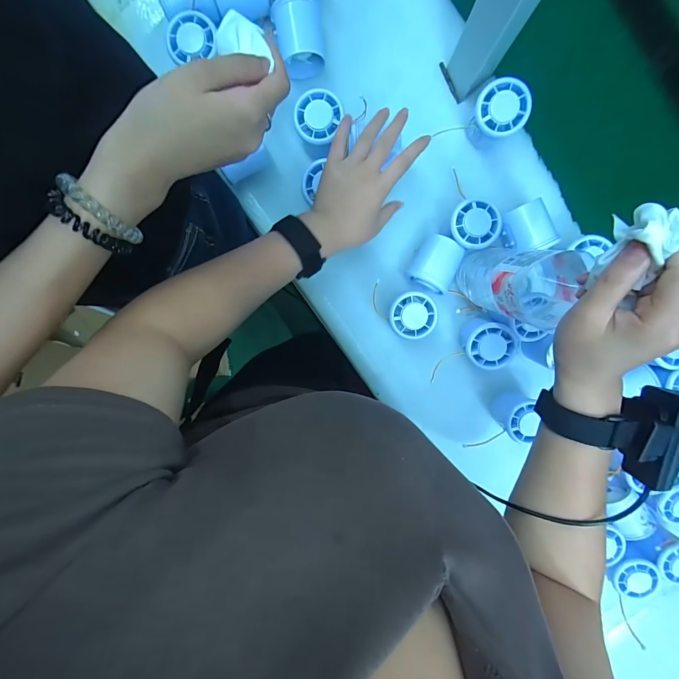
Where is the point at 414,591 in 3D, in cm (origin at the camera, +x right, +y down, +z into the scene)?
(3.0, 10.3, 14.0)

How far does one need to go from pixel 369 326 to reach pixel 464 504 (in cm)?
28.9

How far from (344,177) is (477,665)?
0.358 m

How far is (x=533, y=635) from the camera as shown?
0.178m

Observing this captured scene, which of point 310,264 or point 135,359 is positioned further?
point 310,264

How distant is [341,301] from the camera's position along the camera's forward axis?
461mm

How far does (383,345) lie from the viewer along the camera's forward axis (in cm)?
46.8

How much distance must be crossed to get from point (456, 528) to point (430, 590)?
4.7 cm

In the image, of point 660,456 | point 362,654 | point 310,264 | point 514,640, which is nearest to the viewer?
point 362,654

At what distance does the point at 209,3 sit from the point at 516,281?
45.3cm

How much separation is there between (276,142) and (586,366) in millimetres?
400

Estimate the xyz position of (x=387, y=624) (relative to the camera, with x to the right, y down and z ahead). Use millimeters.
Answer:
(17, 103, 124)

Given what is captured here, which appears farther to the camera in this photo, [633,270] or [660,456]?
[660,456]

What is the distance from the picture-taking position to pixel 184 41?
1.221 ft

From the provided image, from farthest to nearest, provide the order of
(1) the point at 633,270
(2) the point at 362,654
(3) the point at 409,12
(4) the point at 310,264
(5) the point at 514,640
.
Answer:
1. (3) the point at 409,12
2. (4) the point at 310,264
3. (1) the point at 633,270
4. (5) the point at 514,640
5. (2) the point at 362,654

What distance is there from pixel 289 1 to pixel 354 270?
29.6 centimetres

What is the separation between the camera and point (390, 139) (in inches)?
13.37

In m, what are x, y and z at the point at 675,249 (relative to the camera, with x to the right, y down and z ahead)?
(0.175, -0.047, 0.179)

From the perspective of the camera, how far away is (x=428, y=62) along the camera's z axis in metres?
0.418

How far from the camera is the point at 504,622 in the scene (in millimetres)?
171

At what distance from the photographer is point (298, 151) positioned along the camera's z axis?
43.1 cm

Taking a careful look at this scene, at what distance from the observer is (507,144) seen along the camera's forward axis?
1.397 ft

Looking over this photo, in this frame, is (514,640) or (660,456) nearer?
(514,640)
